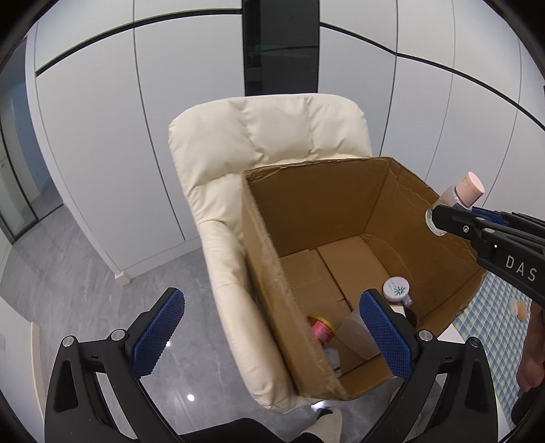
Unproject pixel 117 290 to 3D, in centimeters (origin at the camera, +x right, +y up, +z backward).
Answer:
(-78.5, -30.5, -81.9)

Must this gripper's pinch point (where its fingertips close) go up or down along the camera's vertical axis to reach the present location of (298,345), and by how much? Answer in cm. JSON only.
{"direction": "down", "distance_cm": 6.7}

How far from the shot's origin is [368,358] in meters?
0.28

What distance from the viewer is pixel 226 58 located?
539 mm

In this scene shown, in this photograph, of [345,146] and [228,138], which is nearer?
[228,138]

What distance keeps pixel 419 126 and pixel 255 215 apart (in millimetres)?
1478

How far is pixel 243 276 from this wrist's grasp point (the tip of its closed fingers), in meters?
0.19

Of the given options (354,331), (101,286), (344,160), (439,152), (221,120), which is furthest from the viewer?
(439,152)

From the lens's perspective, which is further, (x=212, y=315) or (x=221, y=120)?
(x=212, y=315)

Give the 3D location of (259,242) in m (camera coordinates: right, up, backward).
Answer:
(-0.012, -0.012, -0.217)

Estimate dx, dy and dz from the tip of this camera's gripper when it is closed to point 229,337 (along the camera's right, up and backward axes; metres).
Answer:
(-0.050, -0.095, -0.097)

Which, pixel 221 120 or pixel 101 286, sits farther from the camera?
pixel 101 286

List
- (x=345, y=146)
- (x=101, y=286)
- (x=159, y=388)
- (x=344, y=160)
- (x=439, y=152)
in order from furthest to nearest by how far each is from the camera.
(x=439, y=152) → (x=101, y=286) → (x=159, y=388) → (x=345, y=146) → (x=344, y=160)

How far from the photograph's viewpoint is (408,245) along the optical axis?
14.03 inches

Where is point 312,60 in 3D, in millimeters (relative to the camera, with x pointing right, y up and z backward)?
(185, 757, -692)

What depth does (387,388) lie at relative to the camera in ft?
1.73

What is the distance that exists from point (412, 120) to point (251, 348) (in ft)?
5.18

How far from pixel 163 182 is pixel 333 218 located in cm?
64.5

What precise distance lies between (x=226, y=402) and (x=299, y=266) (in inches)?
22.78

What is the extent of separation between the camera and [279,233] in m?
0.38

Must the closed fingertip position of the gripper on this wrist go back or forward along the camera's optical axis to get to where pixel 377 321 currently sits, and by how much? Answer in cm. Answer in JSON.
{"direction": "back", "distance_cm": 4.6}

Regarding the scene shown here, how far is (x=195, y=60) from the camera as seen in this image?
1.615 ft

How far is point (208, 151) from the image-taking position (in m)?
0.38

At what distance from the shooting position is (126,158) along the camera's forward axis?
0.57 metres

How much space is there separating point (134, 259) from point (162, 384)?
0.57m

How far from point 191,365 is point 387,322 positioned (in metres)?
0.80

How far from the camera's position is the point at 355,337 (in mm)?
282
